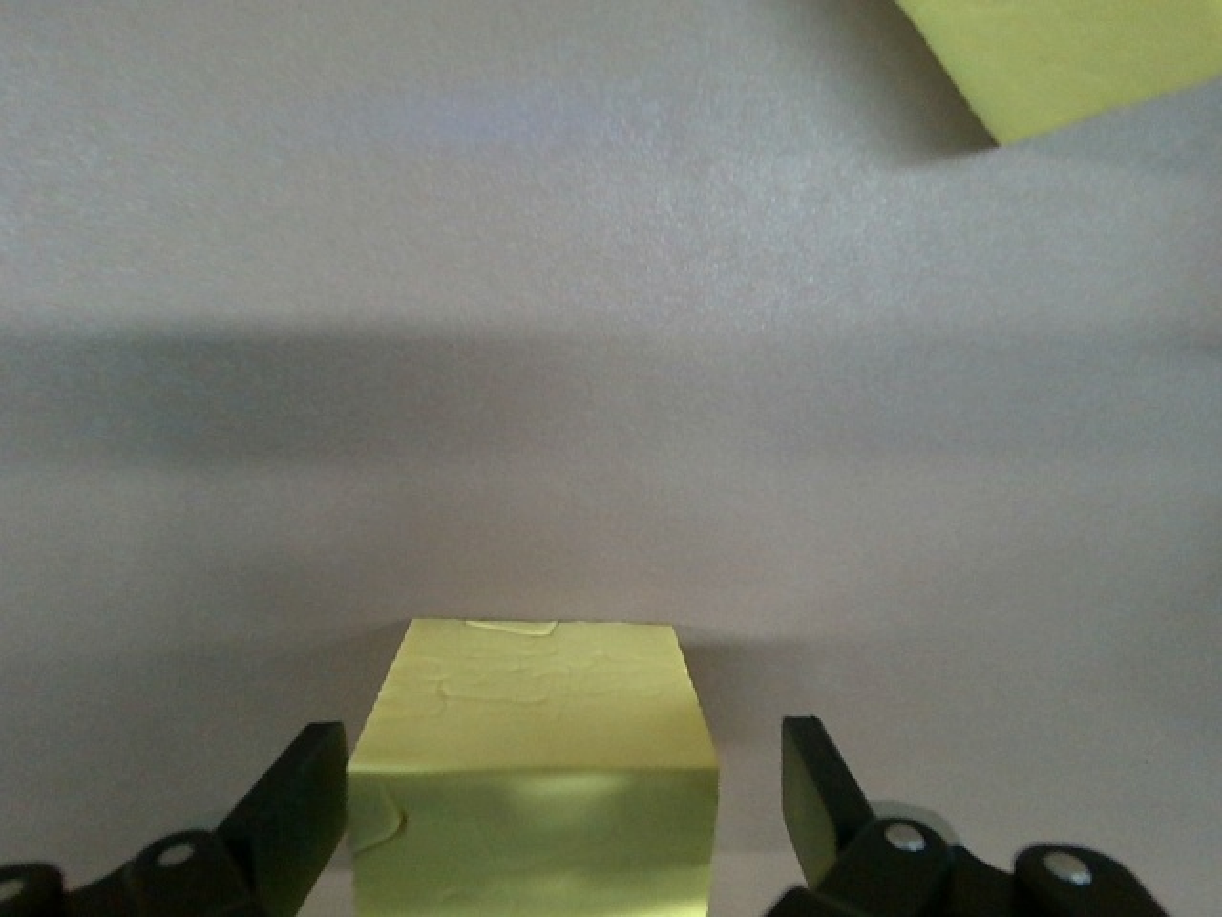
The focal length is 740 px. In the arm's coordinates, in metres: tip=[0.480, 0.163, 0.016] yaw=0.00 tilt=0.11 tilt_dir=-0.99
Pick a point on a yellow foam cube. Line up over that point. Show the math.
Yellow foam cube: at (531, 768)
Going straight down, the gripper lands at: (566, 730)
Gap right in the image ≈ -0.006 m
Gap up in the image ≈ 0.015 m (measured parallel to the ground, though from here the point appears below the landing spot)
Image right, in the arm's axes = (cos(yaw), sin(yaw)) = (cos(0.00), sin(0.00)) = (1.000, 0.000)
Image up, in the arm's axes = (-sin(yaw), cos(yaw)) = (0.000, 1.000)
Move = gap right × image right + gap up × image up = -0.006 × (1.000, 0.000) + 0.015 × (0.000, 1.000) = (-0.006, 0.015) m
Goal = tip + move = (0.480, 0.163) + (-0.006, 0.015) = (0.474, 0.178) m
Length of the move = √((-0.006)² + 0.015²) = 0.016 m
Lined up already (within 0.02 m)? 0.016 < 0.02, so yes
